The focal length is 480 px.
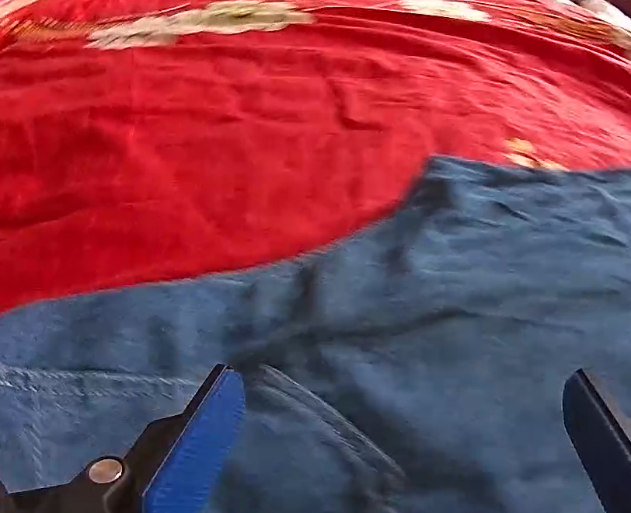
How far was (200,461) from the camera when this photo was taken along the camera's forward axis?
0.289ft

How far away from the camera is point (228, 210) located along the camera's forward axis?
22.0cm

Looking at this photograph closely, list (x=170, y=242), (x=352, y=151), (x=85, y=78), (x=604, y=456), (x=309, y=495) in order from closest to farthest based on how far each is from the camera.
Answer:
1. (x=604, y=456)
2. (x=309, y=495)
3. (x=170, y=242)
4. (x=352, y=151)
5. (x=85, y=78)

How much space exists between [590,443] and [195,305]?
0.438 feet

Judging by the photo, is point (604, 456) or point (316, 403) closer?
point (604, 456)

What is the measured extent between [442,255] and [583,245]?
0.237 feet

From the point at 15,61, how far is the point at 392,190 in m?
0.356

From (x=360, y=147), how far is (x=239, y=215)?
0.274 feet

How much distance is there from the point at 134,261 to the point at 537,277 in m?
0.170

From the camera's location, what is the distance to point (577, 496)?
128mm

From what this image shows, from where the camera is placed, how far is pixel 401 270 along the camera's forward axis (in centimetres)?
18.0

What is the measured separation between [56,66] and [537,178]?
1.154ft

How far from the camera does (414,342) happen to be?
0.158 metres

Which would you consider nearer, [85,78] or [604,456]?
[604,456]

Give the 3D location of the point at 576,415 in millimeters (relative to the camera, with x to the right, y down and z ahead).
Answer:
(56, 36, 89)

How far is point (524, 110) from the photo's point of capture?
313mm

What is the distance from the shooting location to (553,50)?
0.388 m

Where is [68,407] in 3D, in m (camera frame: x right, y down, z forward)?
(-0.081, 0.047, 0.133)

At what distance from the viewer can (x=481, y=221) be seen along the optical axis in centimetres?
20.1

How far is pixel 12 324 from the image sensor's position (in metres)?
0.152

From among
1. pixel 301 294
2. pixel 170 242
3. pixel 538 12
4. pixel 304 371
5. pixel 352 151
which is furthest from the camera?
pixel 538 12

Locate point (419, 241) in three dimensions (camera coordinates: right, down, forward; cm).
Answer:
(4.2, -0.6, 19.1)

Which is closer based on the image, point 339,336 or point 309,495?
point 309,495
